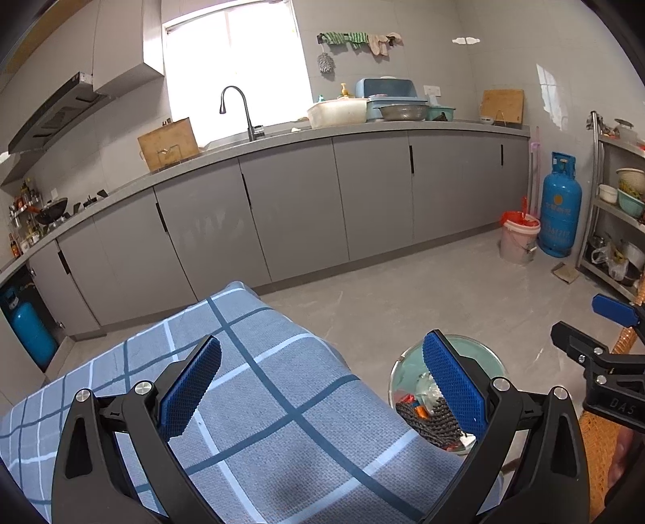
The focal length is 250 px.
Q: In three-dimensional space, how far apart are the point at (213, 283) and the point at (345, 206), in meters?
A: Roughly 0.767 metres.
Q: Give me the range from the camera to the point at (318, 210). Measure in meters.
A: About 1.152 metres from the camera.
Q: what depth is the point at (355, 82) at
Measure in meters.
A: Looks like 1.360 metres.
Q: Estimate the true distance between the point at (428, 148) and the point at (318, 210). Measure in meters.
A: Estimated: 0.681 metres.
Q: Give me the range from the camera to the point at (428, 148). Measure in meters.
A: Roughly 1.117 metres from the viewpoint.
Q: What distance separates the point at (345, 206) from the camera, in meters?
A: The point at (345, 206) sits about 1.174 metres away.
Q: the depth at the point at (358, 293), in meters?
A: Looks like 1.212 metres.
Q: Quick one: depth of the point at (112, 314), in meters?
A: That's 1.102 metres.
